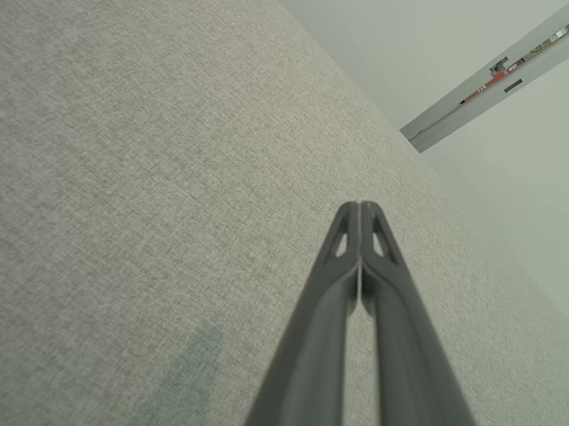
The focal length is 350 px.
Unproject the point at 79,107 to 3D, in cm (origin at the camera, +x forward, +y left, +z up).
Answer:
(17.3, 9.4, 4.9)

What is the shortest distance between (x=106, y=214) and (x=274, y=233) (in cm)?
8.4

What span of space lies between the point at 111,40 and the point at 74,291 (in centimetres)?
13.8

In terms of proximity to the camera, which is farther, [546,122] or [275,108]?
[546,122]

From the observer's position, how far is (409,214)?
11.88 inches

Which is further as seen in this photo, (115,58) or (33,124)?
(115,58)

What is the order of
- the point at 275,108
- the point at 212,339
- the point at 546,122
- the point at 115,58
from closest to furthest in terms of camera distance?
1. the point at 212,339
2. the point at 115,58
3. the point at 275,108
4. the point at 546,122

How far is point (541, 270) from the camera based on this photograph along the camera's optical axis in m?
0.789

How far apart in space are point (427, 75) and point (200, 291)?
0.616 meters

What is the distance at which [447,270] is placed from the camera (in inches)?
11.65

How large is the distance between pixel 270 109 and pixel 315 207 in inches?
3.18

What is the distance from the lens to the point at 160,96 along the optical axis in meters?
0.201

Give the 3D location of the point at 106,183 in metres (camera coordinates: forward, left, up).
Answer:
(0.164, 0.077, 0.013)

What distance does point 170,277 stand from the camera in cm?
16.3

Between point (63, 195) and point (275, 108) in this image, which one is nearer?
point (63, 195)

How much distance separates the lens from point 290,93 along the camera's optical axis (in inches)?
10.94

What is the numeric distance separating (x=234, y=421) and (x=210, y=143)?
0.461ft

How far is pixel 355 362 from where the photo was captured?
0.195m

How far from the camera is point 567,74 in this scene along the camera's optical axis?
0.518 metres

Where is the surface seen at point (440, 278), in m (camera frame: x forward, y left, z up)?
(0.282, -0.136, -0.058)

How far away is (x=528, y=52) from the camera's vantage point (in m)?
0.514

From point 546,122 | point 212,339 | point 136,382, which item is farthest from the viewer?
point 546,122
